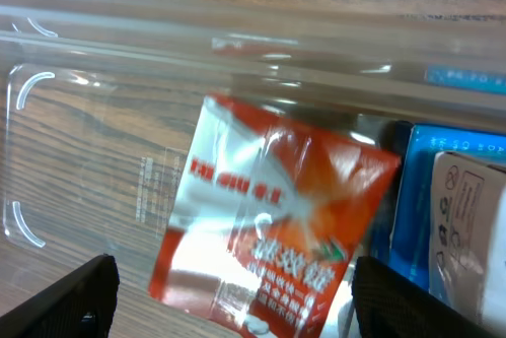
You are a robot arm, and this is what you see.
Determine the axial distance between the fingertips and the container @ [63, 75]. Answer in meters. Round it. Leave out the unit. 0.10
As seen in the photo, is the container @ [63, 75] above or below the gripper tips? Above
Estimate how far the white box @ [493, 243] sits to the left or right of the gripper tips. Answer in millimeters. right 54
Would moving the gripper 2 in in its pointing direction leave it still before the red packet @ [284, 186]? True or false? False
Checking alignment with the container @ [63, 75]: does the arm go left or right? left
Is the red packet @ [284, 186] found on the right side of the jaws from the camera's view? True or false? True
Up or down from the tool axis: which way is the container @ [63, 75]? up
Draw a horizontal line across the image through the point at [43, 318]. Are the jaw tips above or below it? Above
